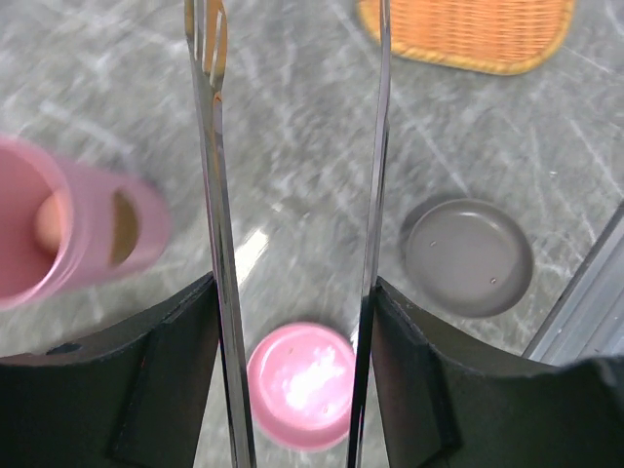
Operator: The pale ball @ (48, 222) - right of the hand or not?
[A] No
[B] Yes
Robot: [A]
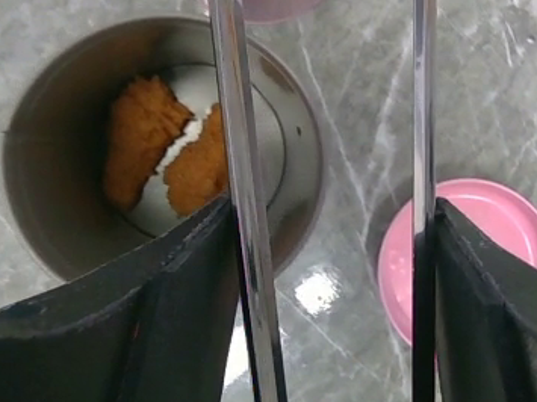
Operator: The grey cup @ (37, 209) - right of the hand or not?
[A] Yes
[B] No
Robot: [B]
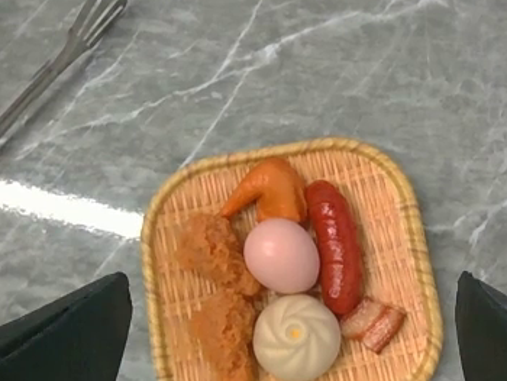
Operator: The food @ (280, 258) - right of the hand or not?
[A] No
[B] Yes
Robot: [A]
